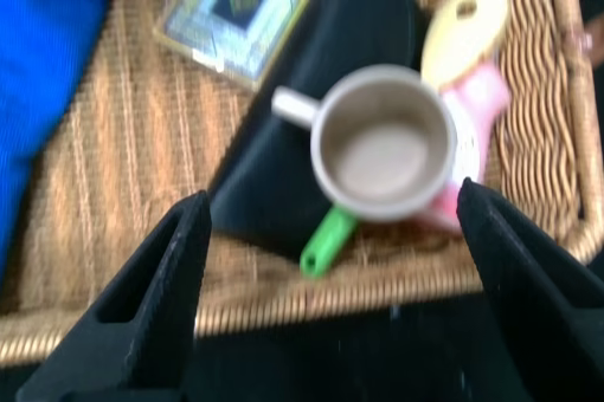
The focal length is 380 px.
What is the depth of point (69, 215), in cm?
20.5
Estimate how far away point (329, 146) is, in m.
0.178
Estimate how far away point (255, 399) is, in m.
0.215
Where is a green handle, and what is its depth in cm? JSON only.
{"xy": [328, 242], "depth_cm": 18.4}
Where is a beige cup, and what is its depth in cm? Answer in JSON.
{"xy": [385, 142], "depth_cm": 18.4}
